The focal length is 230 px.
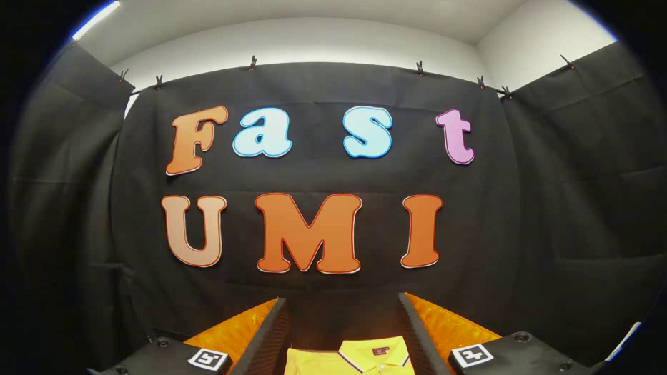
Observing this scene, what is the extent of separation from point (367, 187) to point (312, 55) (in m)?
0.942

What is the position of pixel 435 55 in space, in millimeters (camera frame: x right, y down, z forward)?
(688, -1075, 1221)

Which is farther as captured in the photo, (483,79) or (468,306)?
(483,79)

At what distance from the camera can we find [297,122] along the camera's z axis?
2.976 feet

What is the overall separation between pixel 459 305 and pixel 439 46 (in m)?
1.897

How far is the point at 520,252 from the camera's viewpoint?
0.853m

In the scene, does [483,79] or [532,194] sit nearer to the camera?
[532,194]

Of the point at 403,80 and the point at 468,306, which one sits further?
the point at 403,80

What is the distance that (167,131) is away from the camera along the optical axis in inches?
33.47

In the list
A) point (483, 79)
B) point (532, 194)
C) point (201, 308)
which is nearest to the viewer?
point (201, 308)

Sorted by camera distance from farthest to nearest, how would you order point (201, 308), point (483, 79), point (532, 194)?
1. point (483, 79)
2. point (532, 194)
3. point (201, 308)

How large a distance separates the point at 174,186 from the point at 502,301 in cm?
167.8

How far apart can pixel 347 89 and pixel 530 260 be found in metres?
1.335

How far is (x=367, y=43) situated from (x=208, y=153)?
3.933 feet

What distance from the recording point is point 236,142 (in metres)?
0.867

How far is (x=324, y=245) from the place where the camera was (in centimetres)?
80.2

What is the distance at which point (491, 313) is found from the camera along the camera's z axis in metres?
0.772

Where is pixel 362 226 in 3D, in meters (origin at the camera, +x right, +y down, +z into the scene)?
(0.107, 0.164, 0.827)

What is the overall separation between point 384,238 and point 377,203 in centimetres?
15.3

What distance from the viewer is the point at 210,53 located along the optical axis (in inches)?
41.97

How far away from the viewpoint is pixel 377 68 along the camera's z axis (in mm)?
1017

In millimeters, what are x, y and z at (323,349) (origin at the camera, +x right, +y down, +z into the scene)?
(-51, 752, 707)

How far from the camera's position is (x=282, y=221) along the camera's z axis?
0.807 meters
